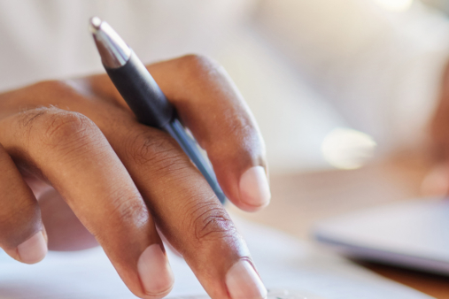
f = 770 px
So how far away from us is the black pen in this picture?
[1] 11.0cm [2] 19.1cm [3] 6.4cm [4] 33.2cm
4
